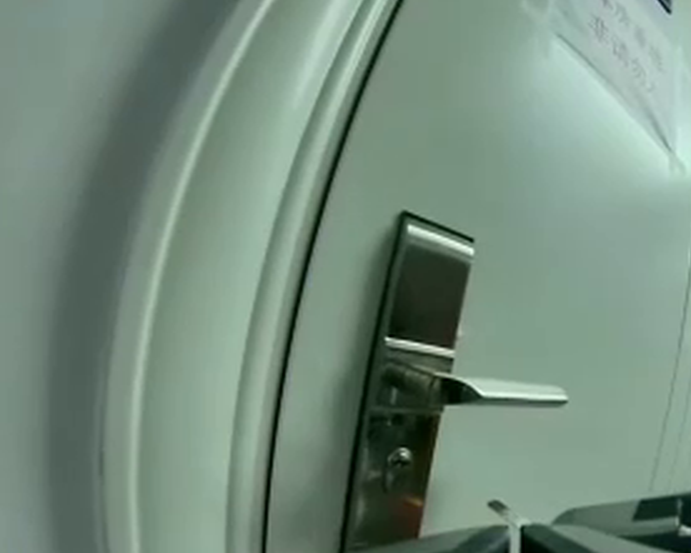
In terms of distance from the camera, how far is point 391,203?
0.993ft

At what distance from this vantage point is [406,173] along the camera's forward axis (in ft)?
1.009

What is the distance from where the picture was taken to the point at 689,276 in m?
0.434

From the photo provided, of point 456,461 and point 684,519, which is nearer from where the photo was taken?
point 684,519

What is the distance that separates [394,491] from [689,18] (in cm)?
96.1

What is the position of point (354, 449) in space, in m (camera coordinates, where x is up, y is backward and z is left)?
(-0.131, -0.279, 0.000)

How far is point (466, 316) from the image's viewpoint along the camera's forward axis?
31.5 centimetres

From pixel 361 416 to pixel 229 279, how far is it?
134mm

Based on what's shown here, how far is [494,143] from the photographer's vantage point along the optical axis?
0.334 metres

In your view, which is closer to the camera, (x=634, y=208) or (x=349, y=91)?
(x=349, y=91)

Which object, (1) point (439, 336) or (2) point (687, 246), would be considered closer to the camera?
(1) point (439, 336)

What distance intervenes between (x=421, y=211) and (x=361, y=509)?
243 millimetres

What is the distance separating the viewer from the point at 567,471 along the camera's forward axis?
0.339 m

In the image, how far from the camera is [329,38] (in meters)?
0.287

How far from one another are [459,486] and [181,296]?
270 mm

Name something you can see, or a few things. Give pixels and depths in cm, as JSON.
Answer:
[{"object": "lock plate", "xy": [414, 386], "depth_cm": 28.7}]

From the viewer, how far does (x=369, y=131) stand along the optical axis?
0.301 meters

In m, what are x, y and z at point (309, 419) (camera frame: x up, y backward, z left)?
(-0.101, -0.274, 0.030)
